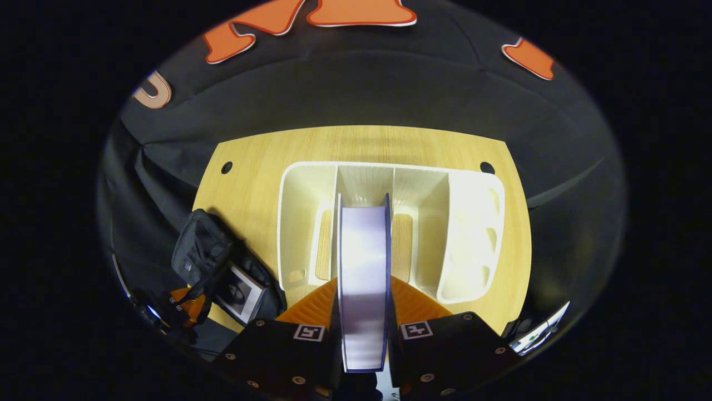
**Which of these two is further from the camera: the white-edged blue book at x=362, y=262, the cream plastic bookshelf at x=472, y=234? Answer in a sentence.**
Of the white-edged blue book at x=362, y=262 and the cream plastic bookshelf at x=472, y=234, the more remote from the camera is the cream plastic bookshelf.

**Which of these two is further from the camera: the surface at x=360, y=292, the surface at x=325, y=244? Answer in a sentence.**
Of the surface at x=360, y=292 and the surface at x=325, y=244, the more remote from the camera is the surface at x=325, y=244.

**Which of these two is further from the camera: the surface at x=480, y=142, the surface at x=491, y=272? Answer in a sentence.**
Of the surface at x=480, y=142 and the surface at x=491, y=272, the more remote from the camera is the surface at x=480, y=142.

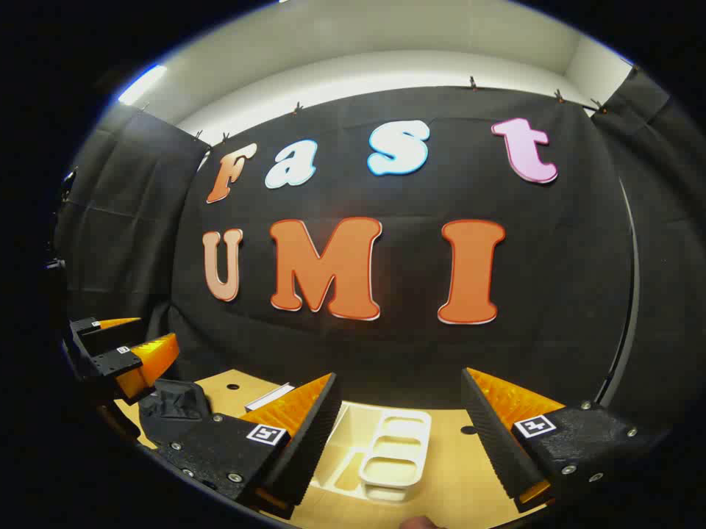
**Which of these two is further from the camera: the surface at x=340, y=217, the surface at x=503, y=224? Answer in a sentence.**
Of the surface at x=340, y=217 and the surface at x=503, y=224, the more remote from the camera is the surface at x=340, y=217.

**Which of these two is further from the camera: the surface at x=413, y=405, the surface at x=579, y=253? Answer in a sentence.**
Of the surface at x=413, y=405 and the surface at x=579, y=253, the more remote from the camera is the surface at x=413, y=405.

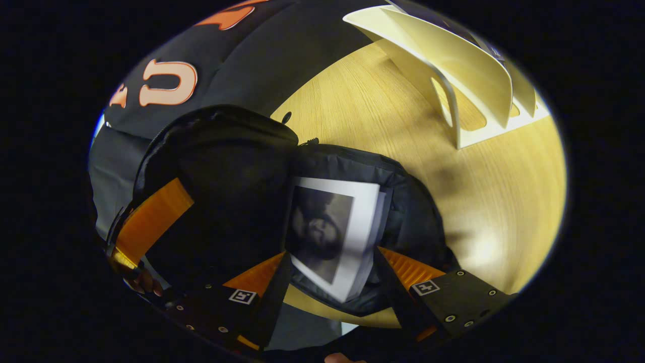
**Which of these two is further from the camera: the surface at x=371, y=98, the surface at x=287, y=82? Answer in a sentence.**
Of the surface at x=371, y=98 and the surface at x=287, y=82, the more remote from the camera is the surface at x=287, y=82.

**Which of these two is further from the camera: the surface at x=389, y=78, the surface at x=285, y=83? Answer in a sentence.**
Of the surface at x=389, y=78 and the surface at x=285, y=83, the more remote from the camera is the surface at x=285, y=83.

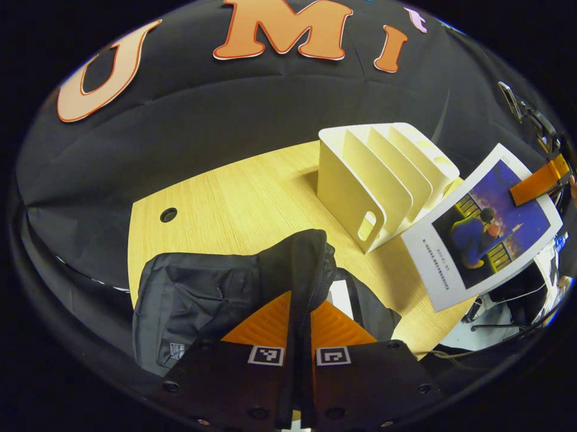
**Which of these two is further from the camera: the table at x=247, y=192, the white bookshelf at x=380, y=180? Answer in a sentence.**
Of the table at x=247, y=192 and the white bookshelf at x=380, y=180, the more remote from the camera is the table.

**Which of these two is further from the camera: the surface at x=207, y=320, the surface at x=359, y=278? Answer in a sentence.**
Of the surface at x=207, y=320 and the surface at x=359, y=278, the more remote from the camera is the surface at x=359, y=278.

